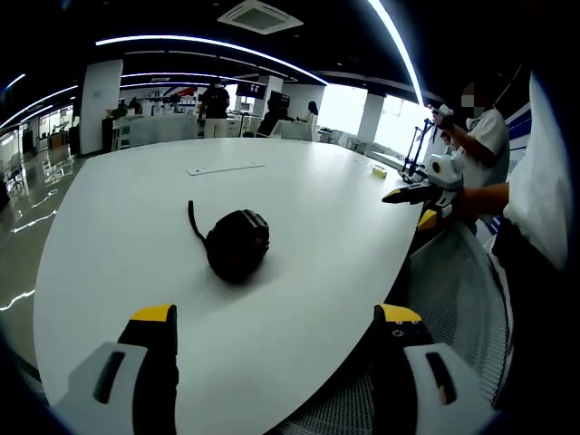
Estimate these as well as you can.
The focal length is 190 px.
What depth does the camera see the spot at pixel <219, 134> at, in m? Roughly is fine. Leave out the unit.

2.68

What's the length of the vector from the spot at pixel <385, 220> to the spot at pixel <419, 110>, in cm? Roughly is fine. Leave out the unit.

604

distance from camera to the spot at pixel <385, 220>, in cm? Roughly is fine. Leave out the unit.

52

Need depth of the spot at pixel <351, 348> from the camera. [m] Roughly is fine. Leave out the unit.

0.19

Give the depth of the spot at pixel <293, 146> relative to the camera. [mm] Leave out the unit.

1279

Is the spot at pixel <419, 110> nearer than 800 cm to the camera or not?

Yes.

